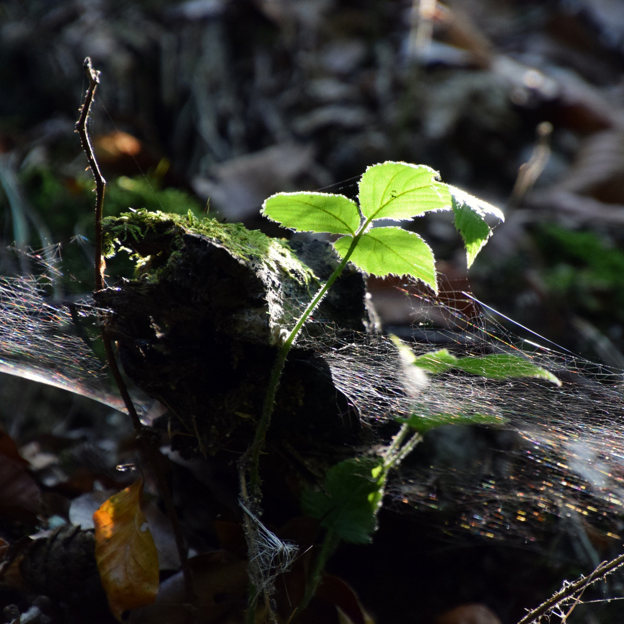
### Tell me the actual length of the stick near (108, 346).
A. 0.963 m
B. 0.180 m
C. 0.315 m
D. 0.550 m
B

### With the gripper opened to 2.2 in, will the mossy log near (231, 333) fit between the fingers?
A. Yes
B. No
B

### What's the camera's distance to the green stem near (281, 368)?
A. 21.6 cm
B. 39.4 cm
A

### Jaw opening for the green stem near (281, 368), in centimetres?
0.3 cm.

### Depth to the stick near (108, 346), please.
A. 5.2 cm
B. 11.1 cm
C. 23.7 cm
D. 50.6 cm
C

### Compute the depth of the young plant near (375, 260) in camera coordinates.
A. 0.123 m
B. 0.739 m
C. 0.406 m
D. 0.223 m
D

